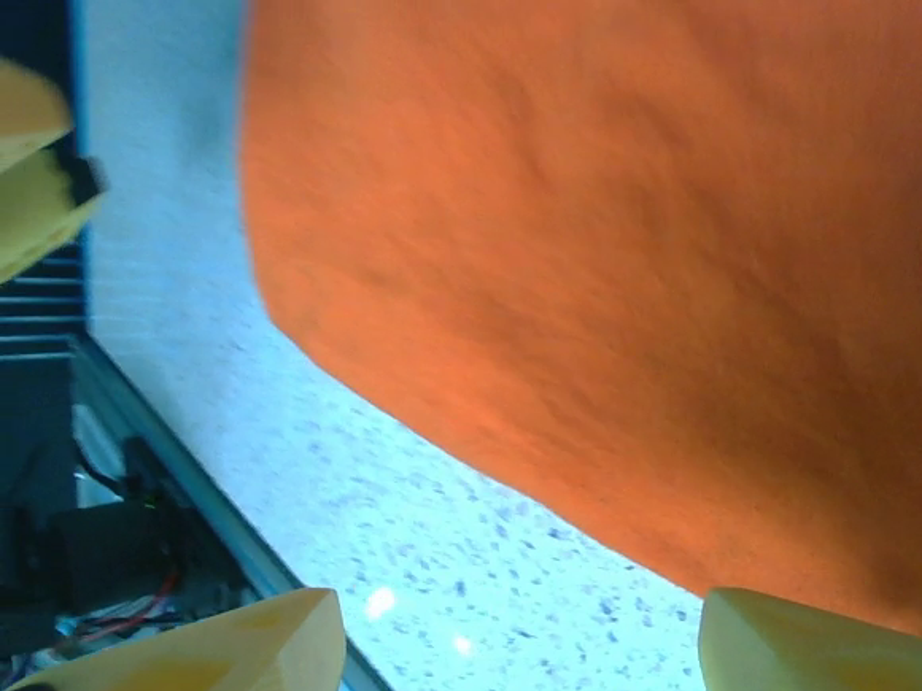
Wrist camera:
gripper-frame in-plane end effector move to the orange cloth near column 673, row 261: 1.3 inches right, then 1.5 inches up.
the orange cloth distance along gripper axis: 2.4 inches.
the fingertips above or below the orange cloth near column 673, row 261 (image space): Below.
